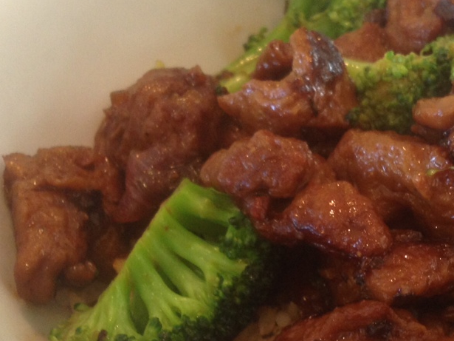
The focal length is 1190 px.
Guess how far the stir-fry dish near (423, 261) is from the lens. 7.3 in
The browned meat-like cube near (295, 197) — depth? 7.5 in
How far away from the viewer does the spot at pixel (26, 255) sit? 7.4 in
Range to the spot at pixel (275, 217)? 7.5 in
How far would I have to move to get from the browned meat-like cube near (295, 197) to the stir-fry dish near (423, 261) in a straight line? 0.9 in
